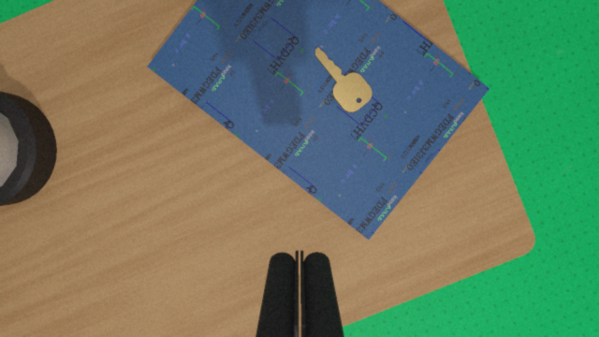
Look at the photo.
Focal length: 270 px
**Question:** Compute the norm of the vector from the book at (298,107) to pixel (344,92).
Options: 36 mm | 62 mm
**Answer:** 36 mm

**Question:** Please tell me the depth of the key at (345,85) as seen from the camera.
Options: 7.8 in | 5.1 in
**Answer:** 7.8 in

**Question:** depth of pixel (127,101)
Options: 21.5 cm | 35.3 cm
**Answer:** 21.5 cm

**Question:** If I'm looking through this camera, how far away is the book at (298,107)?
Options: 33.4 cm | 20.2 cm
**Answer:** 20.2 cm

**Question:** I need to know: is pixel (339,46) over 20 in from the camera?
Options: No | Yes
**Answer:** No

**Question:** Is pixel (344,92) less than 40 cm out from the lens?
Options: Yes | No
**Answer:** Yes

